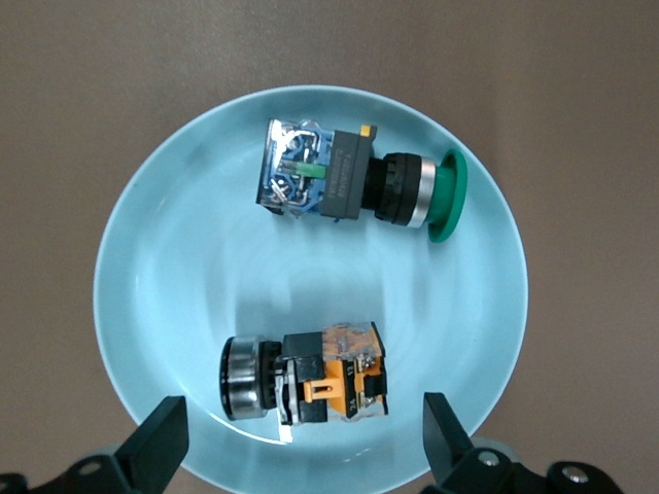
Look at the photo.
Prompt: Looking from the gripper camera, is the green cap near column 447, row 198 or the orange switch the one closer to the fingertips?
A: the orange switch B: the green cap
Response: A

Prompt: In which horizontal direction in the image should the gripper be moved to increase its clearance from the light blue plate near column 185, row 269?
A: left B: right
Response: B

Prompt: Picture-wise, does getting the light blue plate near column 185, row 269 to the orange switch require moving it down or up?
A: down B: up
Response: A

